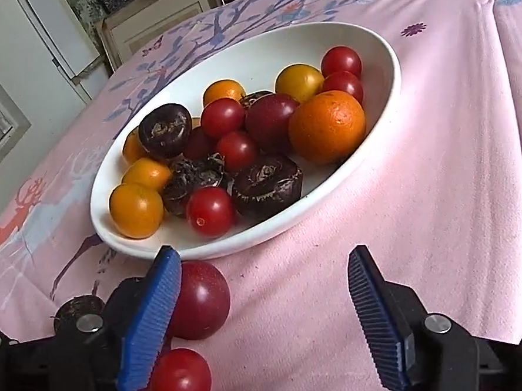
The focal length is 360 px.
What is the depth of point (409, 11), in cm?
33.6
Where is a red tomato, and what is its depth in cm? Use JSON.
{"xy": [180, 386], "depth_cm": 13.3}
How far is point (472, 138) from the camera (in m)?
0.184
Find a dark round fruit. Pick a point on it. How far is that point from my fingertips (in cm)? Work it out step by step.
Where the fingertips would meet: pixel (269, 262), depth ≈ 12.9 cm
Dark round fruit: pixel (268, 186), depth ≈ 19.2 cm
Ahead = object depth - fingertip depth = 19.2 - 12.9 = 6.3 cm
Right of the fingertips ≈ 0.0 cm
Down from the fingertips ≈ -2.3 cm
Total distance = sqrt(ahead^2 + right^2 + down^2) = sqrt(6.3^2 + 0.0^2 + (-2.3)^2) = 6.7 cm
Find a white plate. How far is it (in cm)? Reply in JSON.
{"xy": [251, 62], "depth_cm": 35.5}
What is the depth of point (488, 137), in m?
0.178
